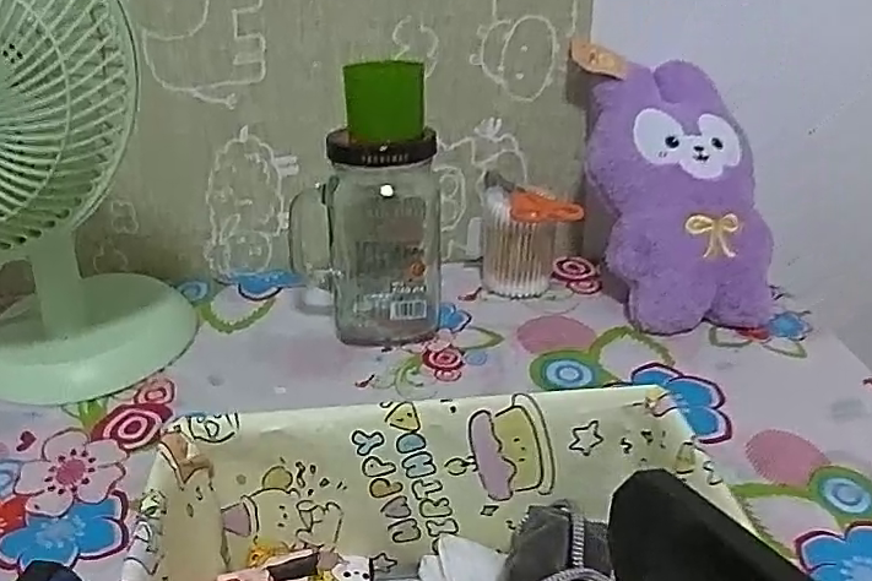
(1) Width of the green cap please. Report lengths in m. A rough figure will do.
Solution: 0.05 meters.
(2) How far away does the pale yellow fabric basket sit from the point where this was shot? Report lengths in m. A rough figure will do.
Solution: 0.29 meters.
